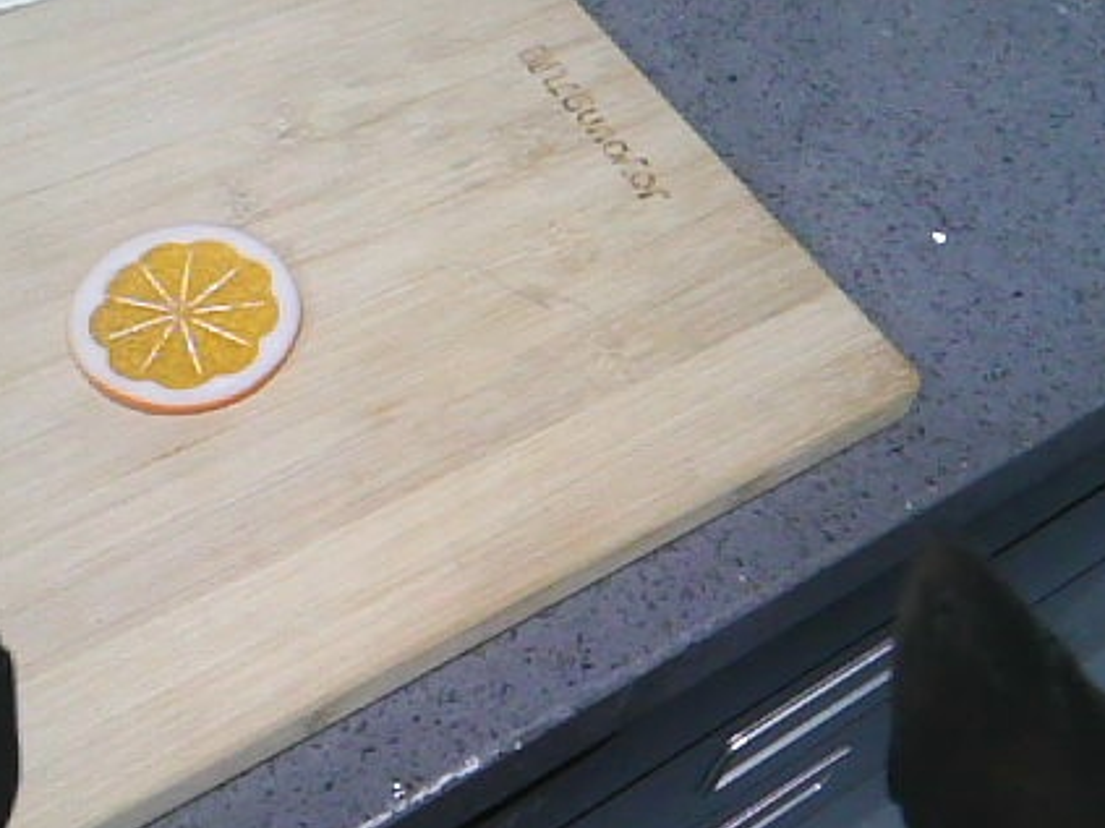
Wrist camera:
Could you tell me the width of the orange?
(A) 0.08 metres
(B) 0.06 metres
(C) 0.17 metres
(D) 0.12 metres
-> (B)
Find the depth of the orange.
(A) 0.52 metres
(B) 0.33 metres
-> (B)
